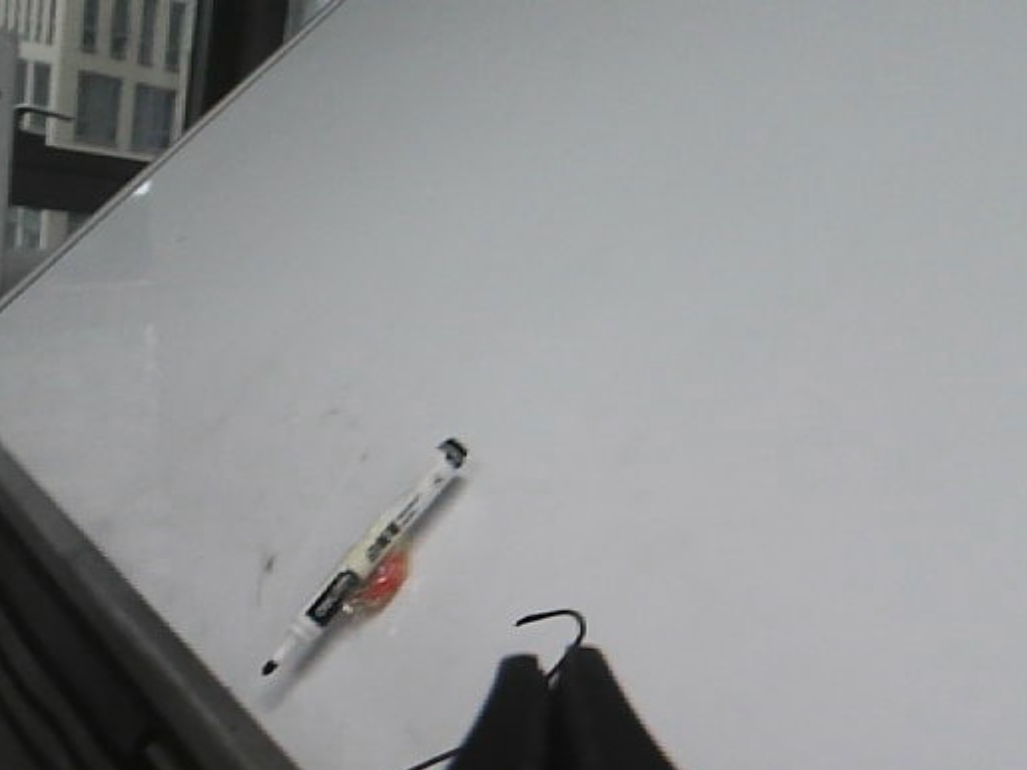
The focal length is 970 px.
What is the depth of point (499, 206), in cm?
61.6
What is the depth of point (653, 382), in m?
0.470
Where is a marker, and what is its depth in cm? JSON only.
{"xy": [397, 519], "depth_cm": 45.6}
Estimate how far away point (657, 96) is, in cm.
60.9
